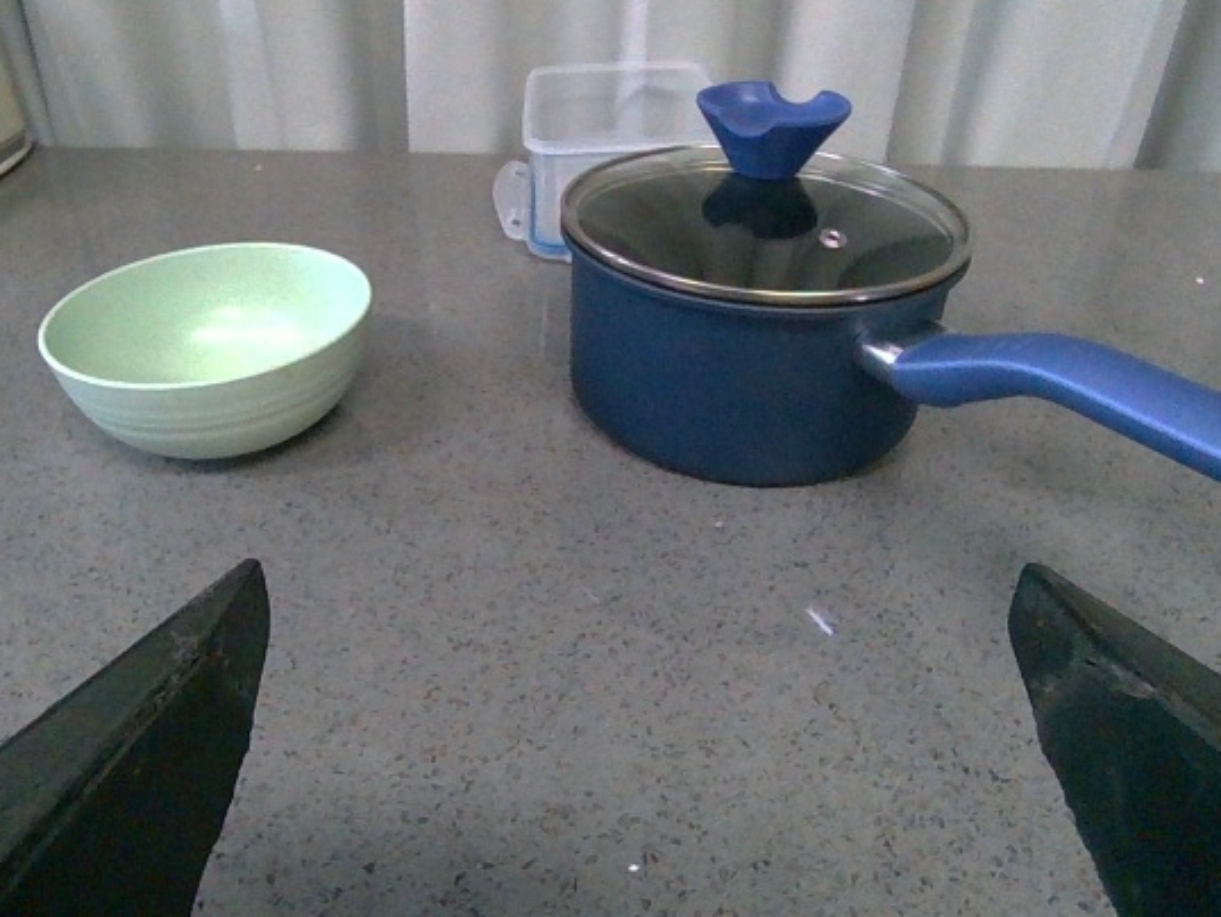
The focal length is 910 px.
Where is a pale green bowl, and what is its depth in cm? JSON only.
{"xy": [216, 350], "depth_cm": 43.1}
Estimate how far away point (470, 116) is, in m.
0.744
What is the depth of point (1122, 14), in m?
0.672
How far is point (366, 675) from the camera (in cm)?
28.3
